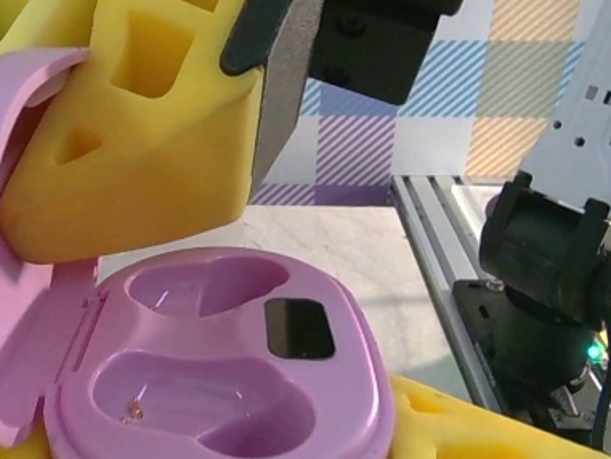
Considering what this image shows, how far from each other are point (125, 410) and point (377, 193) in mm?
716

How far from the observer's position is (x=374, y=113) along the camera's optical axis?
0.728m

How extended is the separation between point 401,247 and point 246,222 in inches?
6.24

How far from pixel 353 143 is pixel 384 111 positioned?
0.051 meters

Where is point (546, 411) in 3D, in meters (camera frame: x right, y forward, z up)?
(0.158, 0.456, -0.120)

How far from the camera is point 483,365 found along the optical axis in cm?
49.8

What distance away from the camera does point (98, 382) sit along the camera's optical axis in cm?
7.8

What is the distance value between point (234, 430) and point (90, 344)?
23 mm

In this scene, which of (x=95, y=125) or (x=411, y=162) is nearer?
(x=95, y=125)

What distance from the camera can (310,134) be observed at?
0.735 m

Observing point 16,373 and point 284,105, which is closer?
point 16,373

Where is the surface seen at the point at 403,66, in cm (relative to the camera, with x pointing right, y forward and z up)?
(2.1, 14.0, 3.6)

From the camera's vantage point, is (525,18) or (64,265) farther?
(525,18)

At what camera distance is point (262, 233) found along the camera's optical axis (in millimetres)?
644

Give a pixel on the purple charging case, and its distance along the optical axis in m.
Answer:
(242, 424), 0.080 m

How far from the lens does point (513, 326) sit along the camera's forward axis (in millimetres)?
470

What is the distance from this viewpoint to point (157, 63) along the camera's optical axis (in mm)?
81

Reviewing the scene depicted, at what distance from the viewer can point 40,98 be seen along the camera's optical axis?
0.073 m
